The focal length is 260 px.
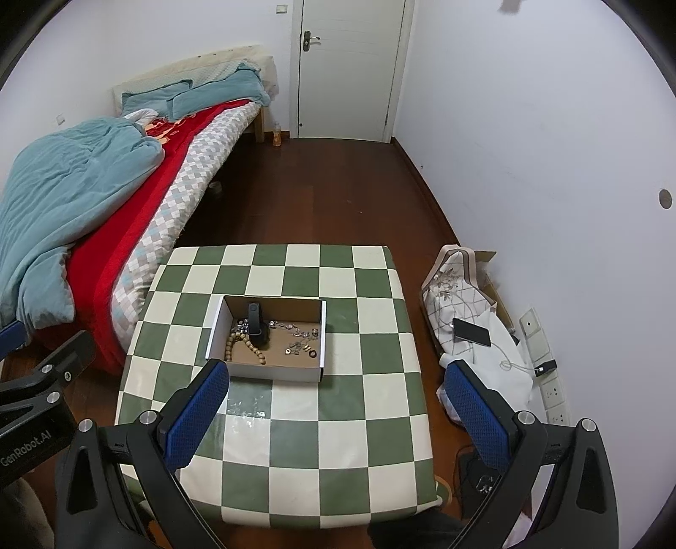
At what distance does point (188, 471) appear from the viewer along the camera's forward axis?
0.283m

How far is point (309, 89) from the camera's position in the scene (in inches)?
66.31

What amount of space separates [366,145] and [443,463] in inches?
90.89

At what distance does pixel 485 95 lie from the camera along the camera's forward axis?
2.524 ft

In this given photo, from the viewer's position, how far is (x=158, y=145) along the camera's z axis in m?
0.736

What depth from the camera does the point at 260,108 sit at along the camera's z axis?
1501 millimetres

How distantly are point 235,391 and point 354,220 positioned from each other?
1.150m

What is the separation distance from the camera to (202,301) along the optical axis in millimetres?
479

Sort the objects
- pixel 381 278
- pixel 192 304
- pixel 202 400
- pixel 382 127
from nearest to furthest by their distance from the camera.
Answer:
pixel 202 400 < pixel 192 304 < pixel 381 278 < pixel 382 127

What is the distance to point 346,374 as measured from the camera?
419mm

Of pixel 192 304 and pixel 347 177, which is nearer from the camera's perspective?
pixel 192 304

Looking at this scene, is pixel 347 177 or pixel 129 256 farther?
pixel 347 177

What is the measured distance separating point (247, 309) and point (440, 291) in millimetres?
643

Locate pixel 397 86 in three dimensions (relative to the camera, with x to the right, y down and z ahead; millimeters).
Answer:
(520, -1693, 1679)

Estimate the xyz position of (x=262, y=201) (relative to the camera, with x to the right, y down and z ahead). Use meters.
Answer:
(-0.431, -0.500, 1.421)

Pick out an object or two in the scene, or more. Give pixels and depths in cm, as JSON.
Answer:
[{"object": "open cardboard box", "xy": [271, 374], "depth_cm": 37.6}, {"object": "phone", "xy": [472, 332], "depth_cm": 75.4}, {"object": "white door", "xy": [347, 68], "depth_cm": 154.0}]

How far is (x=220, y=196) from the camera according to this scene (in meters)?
1.441

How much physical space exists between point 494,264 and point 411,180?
106.0 cm
